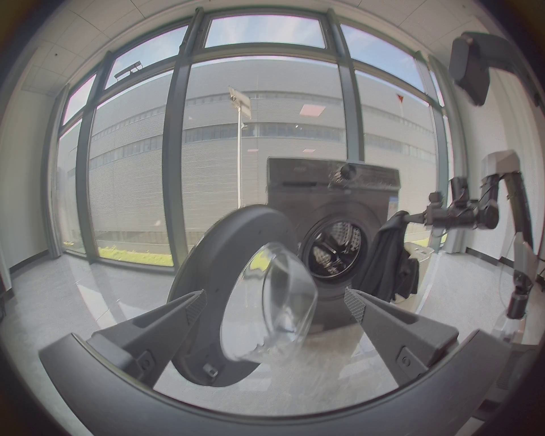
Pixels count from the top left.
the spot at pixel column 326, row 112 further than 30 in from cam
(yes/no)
yes

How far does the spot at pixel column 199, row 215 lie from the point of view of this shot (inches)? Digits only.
45.2

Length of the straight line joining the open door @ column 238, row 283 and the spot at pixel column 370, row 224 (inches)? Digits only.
22.7

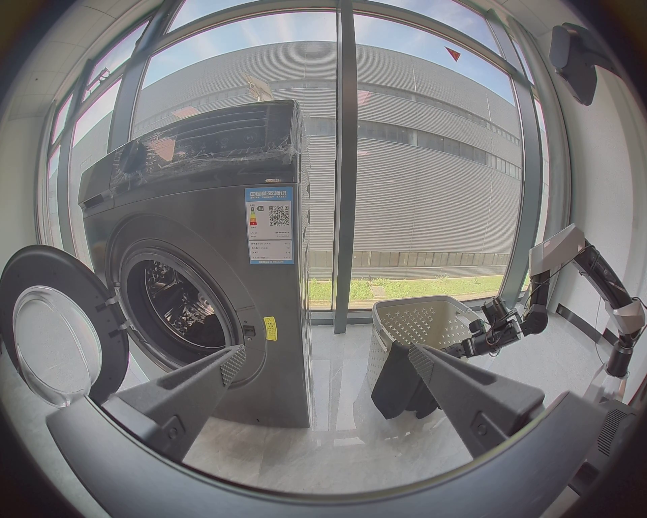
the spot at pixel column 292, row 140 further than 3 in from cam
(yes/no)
yes

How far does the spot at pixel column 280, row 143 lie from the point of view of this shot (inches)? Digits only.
7.7

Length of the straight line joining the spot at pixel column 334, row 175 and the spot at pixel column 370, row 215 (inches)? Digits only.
11.0

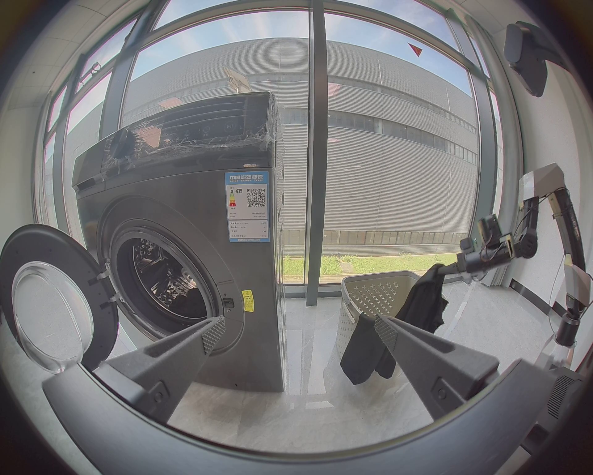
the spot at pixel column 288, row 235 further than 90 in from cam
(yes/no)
no

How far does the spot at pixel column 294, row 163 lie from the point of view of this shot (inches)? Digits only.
31.6

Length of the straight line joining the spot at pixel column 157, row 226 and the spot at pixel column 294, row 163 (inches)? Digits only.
28.1

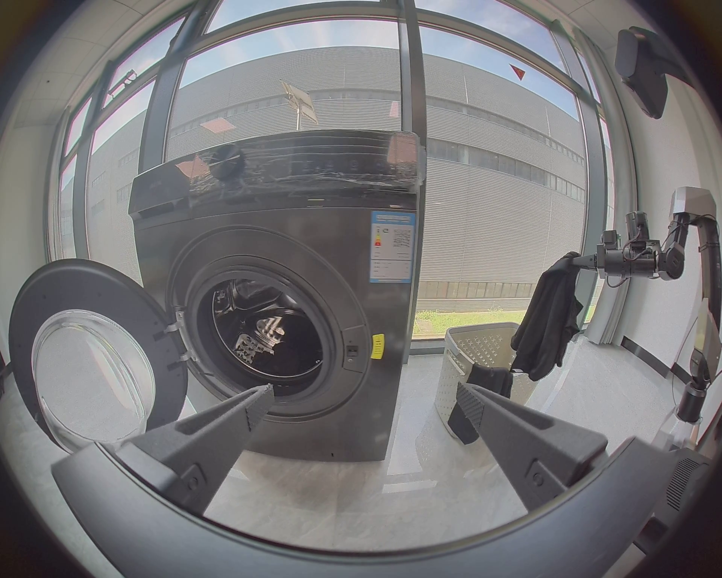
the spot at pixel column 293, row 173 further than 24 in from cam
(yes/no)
no

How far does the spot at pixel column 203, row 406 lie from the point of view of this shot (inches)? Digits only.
16.4

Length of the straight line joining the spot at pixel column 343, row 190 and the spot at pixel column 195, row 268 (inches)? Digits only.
12.1

